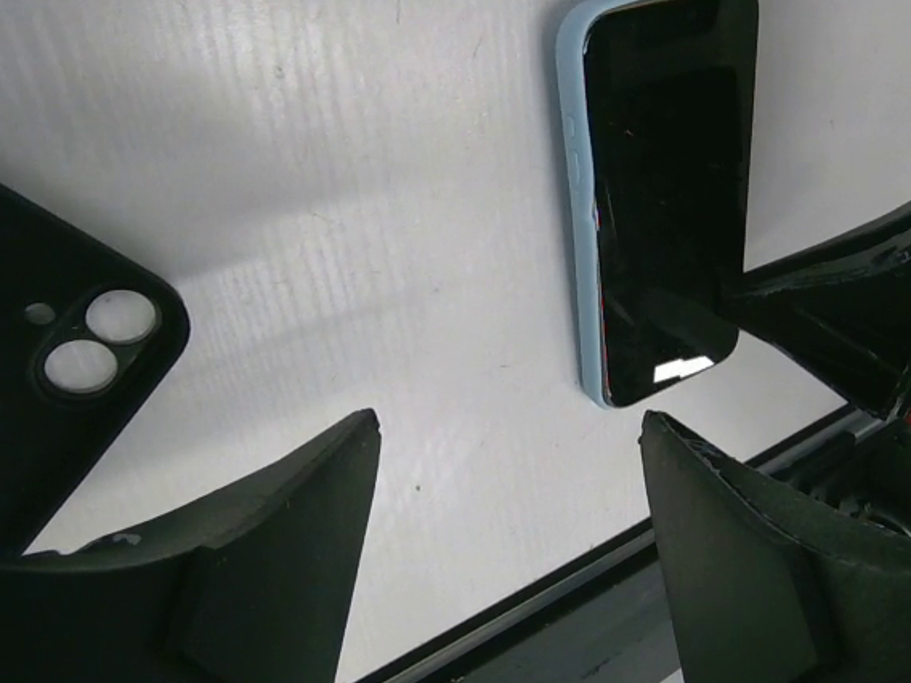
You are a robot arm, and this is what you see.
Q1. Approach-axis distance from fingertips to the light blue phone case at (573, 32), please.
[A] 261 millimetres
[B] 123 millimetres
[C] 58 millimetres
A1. B

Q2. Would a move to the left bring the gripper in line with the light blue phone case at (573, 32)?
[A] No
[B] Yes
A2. A

